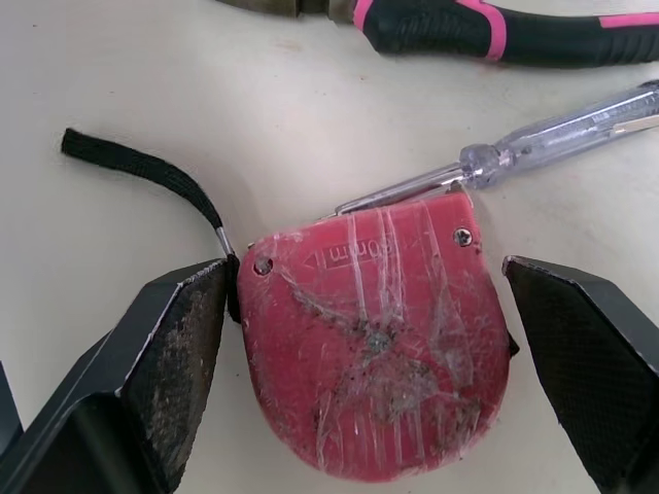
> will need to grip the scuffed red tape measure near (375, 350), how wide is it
About 5.5 centimetres across.
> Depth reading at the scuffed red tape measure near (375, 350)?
The camera is 8.3 centimetres from the scuffed red tape measure near (375, 350).
